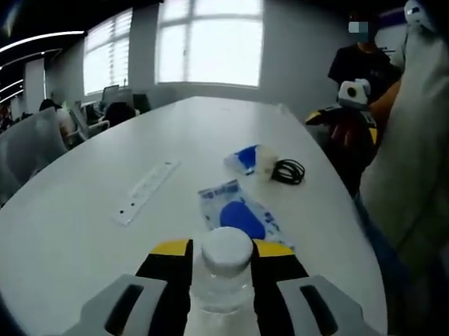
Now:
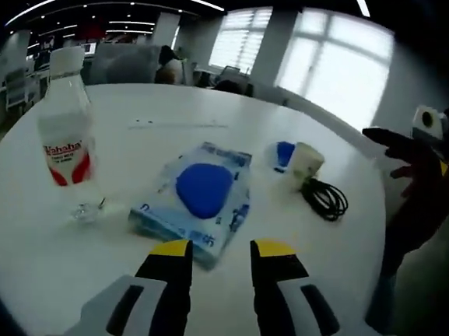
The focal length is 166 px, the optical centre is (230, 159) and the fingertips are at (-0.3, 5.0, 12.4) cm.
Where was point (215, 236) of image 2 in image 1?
[280, 240]
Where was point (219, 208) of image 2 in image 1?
[262, 226]
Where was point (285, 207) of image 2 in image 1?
[278, 195]
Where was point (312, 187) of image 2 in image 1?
[276, 170]
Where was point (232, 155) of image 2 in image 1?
[226, 188]
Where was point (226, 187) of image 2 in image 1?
[249, 211]
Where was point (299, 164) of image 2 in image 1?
[267, 164]
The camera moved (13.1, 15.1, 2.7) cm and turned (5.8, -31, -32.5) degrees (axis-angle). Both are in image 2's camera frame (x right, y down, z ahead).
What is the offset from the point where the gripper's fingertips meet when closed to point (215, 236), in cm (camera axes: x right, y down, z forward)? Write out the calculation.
Match in image 1: (280, 240)
Lens distortion: significant, but it mostly cancels in the depth
Without the rotation = (280, 240) rotated by (-5.8, 31, 32.5) degrees = (324, 340)
Disparity in x = 324 - 215 = 109 px
Pixels from centre = 324 - 230 = 94 px
Depth = (focal length × move right - pixels from centre × move ahead) / disparity = (166 × 13.1 - 94 × 2.7) / 109 = (2174.6 - 253.8) / 109 = 1920.8 / 109 = 17.6 cm
Right of the camera ≈ -1.7 cm
Down from the camera ≈ 8.9 cm
Offset = (right, down, depth) - fingertips = (-1.7, 8.9, 17.6) - (-0.3, 5.0, 12.4) = (-1.4, 3.9, 5.2) cm
If I closed now, would that point be between the fingertips? no
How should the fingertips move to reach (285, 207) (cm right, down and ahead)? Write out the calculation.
Match in image 1: (278, 195)
Lens distortion: small
Without the rotation = (278, 195) rotated by (-5.8, 31, 32.5) degrees = (356, 288)
Disparity in y = 288 - 207 = 81 px
Pixels from centre = 288 - 159 = 129 px
Depth = (focal length × move down - pixels from centre × move ahead) / disparity = (166 × 15.1 - 129 × 2.7) / 81 = (2506.6 - 348.3) / 81 = 2158.3 / 81 = 26.6 cm
Right of the camera ≈ 9.5 cm
Down from the camera ≈ 8.2 cm
Offset = (right, down, depth) - fingertips = (9.5, 8.2, 26.6) - (-0.3, 5.0, 12.4) = (9.8, 3.2, 14.2) cm
If I closed now, would that point be between the fingertips? no
